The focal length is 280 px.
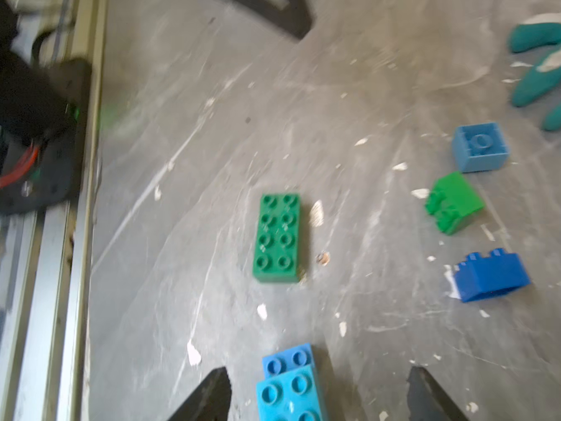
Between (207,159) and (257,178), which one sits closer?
(257,178)

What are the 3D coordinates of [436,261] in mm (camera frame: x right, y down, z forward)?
(118, 36, 199)

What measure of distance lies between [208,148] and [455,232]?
233 mm

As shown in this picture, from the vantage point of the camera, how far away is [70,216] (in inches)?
10.96

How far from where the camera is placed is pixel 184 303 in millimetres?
222

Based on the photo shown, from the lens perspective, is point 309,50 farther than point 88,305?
Yes

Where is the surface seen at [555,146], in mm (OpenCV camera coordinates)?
(241, -53, 223)

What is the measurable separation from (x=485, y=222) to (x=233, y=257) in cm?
20.1

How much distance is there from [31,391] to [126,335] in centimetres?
6.6

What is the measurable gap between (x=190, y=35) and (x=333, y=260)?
334 millimetres

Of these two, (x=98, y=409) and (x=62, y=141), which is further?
(x=62, y=141)

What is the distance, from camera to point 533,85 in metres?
0.232

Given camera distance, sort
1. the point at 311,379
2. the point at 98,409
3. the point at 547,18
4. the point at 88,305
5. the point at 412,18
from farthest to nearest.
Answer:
the point at 412,18
the point at 547,18
the point at 88,305
the point at 98,409
the point at 311,379

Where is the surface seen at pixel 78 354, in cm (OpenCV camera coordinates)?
(-14.4, 9.8, 21.9)

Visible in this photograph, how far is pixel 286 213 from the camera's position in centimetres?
21.4

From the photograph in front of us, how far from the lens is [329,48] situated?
0.330 m

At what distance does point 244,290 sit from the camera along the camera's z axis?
0.217 metres

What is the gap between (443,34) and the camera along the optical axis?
12.18 inches

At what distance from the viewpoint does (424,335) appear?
17.9 cm

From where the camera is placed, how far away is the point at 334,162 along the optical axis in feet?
0.841

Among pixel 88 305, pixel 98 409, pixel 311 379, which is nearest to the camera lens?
pixel 311 379

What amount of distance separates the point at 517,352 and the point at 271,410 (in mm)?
160

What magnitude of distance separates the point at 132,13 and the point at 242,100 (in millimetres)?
249
